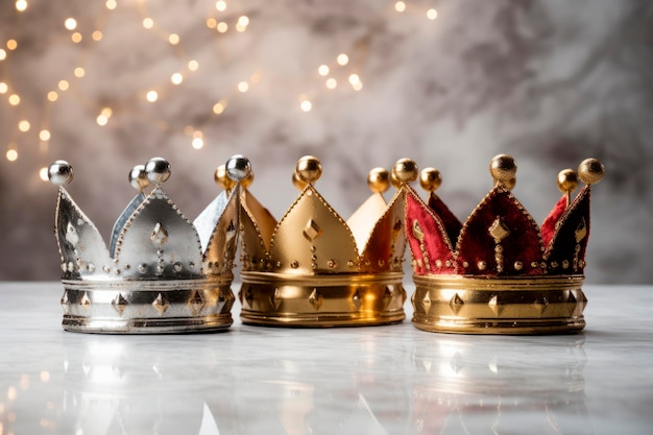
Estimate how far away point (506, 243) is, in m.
1.115
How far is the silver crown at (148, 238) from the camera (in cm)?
112.7
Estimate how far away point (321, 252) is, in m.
1.185
